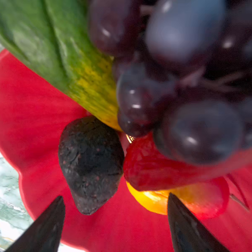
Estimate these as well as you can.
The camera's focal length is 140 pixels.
### Ignoring left-right and up-down, how far ahead of the fingers along the tool axis is the dark avocado at x=89, y=161?
about 1.1 cm

### Looking at the gripper, is the dark avocado at x=89, y=161 off to its left or its right?
left

### how much up/down does the arm need to go, in the end effector's frame, to face the dark avocado at x=89, y=161 straight on
up by 2.4 cm

